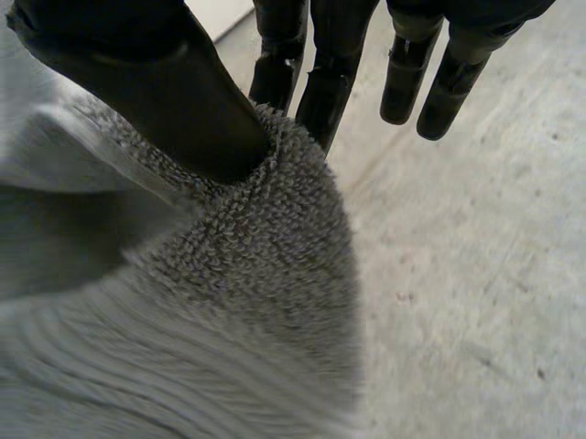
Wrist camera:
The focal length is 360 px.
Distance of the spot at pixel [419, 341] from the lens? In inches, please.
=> 20.1 in
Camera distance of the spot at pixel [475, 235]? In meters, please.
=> 0.560 m
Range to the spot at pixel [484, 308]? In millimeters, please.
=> 510 mm
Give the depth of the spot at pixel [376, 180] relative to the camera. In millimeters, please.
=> 645 mm
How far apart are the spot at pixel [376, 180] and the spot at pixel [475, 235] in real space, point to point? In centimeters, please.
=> 18.5 cm
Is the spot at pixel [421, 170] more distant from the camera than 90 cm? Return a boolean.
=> false
